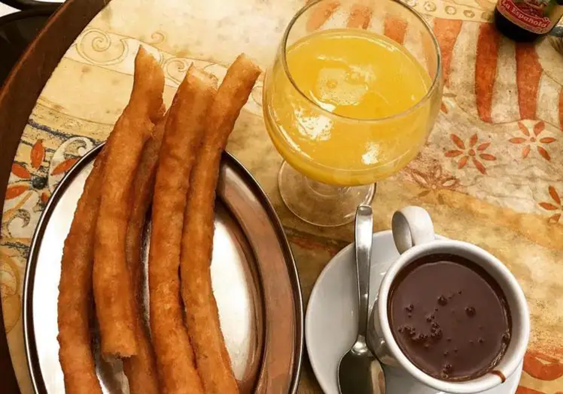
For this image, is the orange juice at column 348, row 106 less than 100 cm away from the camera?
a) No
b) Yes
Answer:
b)
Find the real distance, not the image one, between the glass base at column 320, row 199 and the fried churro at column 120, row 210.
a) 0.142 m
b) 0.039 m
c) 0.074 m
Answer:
a)
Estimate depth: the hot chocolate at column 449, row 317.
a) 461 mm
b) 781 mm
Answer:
a)
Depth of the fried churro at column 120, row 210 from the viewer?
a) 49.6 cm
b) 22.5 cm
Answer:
a)
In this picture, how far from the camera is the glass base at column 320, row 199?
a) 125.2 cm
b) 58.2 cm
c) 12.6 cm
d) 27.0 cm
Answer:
b)
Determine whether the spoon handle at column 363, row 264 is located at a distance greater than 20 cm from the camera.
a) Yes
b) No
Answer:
a)
